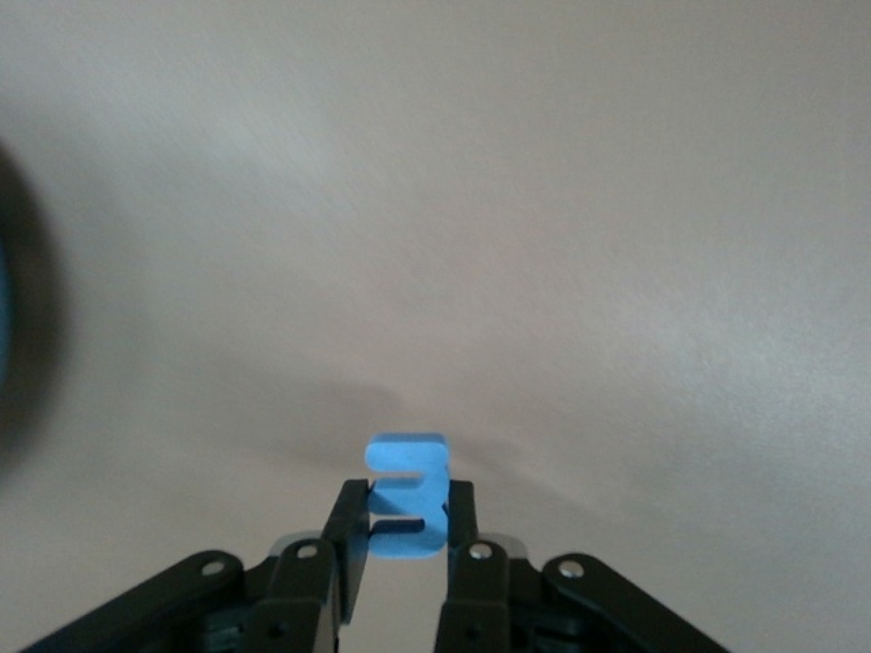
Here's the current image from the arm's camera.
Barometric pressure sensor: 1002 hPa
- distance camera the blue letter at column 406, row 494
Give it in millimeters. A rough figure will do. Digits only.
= 151
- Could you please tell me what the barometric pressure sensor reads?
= It reads 1002 hPa.
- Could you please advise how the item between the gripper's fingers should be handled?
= Please keep a gentle, steady grip on its sides so that it doesn't twist or slip out.
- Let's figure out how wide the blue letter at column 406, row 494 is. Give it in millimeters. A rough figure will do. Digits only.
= 23
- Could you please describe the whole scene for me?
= A black two-fingered gripper reaches in from the bottom of the view, holding a small, flat blue piece with rounded ends and slots between its bars. Behind it is a plain greyish-beige surface with soft shadows and patches of light. At the left edge, a sliver of a blue object is partly visible beside a dark shadow.
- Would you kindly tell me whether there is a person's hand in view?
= No, there isn't.
